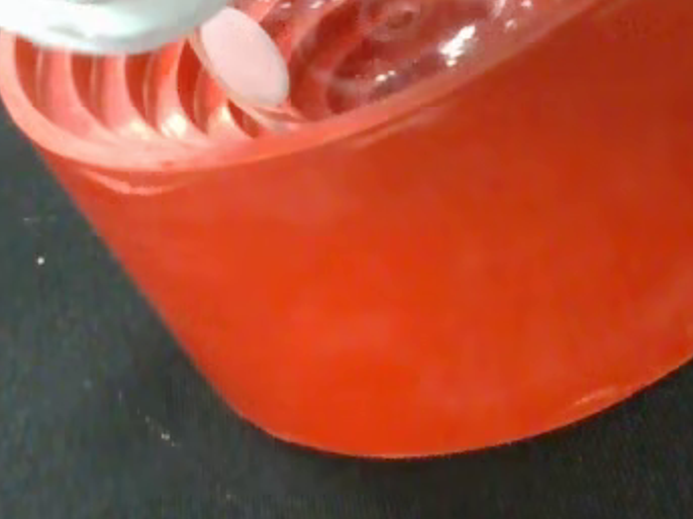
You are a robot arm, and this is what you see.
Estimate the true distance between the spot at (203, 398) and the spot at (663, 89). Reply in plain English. They're about 7.9 centimetres apart.
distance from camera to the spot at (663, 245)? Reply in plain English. I'd estimate 13.3 centimetres.
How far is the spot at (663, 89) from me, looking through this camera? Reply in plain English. Close to 12.4 centimetres.
